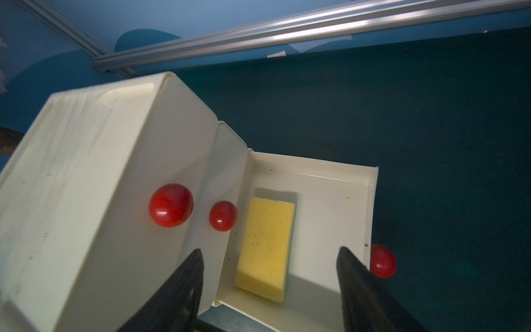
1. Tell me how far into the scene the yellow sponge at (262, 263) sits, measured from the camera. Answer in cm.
About 25.5 centimeters from the camera.
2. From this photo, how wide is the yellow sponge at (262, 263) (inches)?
About 2.7 inches across.
